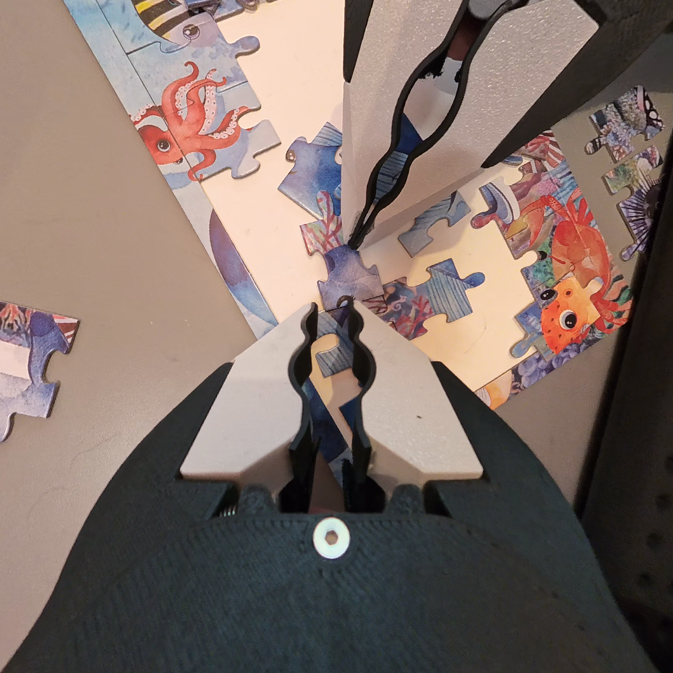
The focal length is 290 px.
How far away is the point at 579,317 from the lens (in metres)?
0.182

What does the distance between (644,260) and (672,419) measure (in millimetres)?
100

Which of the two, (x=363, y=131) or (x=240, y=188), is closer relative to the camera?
(x=363, y=131)

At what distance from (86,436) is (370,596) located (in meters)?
0.156

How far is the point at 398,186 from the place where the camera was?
0.409 feet

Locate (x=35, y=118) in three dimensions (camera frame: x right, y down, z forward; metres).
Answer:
(-0.142, -0.102, 0.136)

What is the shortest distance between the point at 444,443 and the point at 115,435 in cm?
15.1

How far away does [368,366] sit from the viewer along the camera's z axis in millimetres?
98

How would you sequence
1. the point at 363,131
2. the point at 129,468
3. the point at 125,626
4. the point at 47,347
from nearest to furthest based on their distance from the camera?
the point at 125,626
the point at 129,468
the point at 363,131
the point at 47,347

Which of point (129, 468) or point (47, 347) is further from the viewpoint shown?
point (47, 347)

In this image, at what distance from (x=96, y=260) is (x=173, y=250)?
0.035m

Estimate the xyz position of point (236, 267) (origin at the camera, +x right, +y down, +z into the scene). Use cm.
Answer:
(-5.2, -3.5, 15.0)

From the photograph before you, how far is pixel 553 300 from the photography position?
179mm

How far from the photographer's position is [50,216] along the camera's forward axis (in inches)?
5.37

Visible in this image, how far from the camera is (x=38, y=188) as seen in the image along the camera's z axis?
135 mm

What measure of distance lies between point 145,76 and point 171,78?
0.012 m

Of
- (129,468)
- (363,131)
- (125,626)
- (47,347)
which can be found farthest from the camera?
(47,347)

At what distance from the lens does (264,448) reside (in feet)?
0.221

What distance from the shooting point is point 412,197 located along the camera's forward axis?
0.394 feet

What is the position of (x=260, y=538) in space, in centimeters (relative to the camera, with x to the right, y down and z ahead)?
(-1.3, 3.4, 4.9)

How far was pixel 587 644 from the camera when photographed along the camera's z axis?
0.128 ft

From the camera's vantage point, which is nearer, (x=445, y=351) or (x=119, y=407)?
(x=119, y=407)

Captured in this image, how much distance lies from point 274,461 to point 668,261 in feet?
0.808
